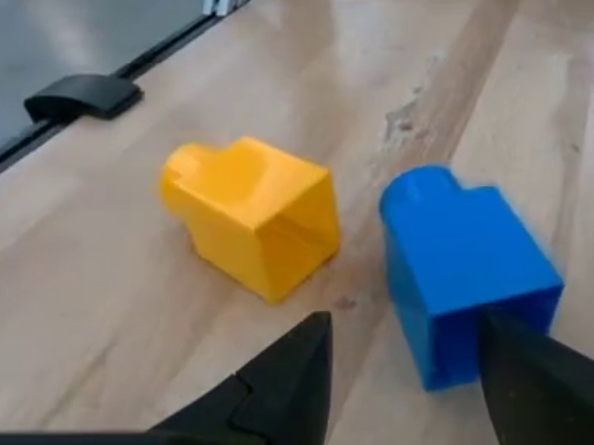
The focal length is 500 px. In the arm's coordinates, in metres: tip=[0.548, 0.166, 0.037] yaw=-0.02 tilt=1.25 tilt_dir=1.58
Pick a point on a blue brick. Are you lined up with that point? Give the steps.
Blue brick: at (465, 281)
Spot straight below the gripper: (405, 397)
Gap right in the image ~ 0.014 m
Gap up in the image ~ 0.007 m
Image right, in the arm's axes = (cos(yaw), sin(yaw)) = (cos(-0.02), sin(-0.02)) = (1.000, -0.020)
Image up, in the arm's axes = (-sin(yaw), cos(yaw)) = (0.020, 1.000)
Move = gap right * image right + gap up * image up = 0.014 * (1.000, -0.020) + 0.007 * (0.020, 1.000) = (0.014, 0.007) m
New position = tip + move = (0.548, 0.166) + (0.014, 0.007) = (0.562, 0.173) m
Length of the move = sqrt(0.014**2 + 0.007**2) = 0.016 m
Lined up (within 0.02 m)? 0.016 < 0.02, so yes
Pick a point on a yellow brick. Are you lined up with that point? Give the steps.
Yellow brick: at (253, 214)
Spot straight below the gripper: (405, 397)
Gap right in the image ~ -0.038 m
Gap up in the image ~ 0.035 m
Image right, in the arm's axes = (cos(yaw), sin(yaw)) = (cos(-0.02), sin(-0.02)) = (1.000, -0.020)
Image up, in the arm's axes = (-sin(yaw), cos(yaw)) = (0.020, 1.000)
Move = gap right * image right + gap up * image up = -0.038 * (1.000, -0.020) + 0.035 * (0.020, 1.000) = (-0.037, 0.036) m
New position = tip + move = (0.548, 0.166) + (-0.037, 0.036) = (0.511, 0.202) m
Length of the move = sqrt((-0.037)**2 + 0.036**2) = 0.052 m
Lined up (within 0.02 m)? 0.052 >= 0.02, so no
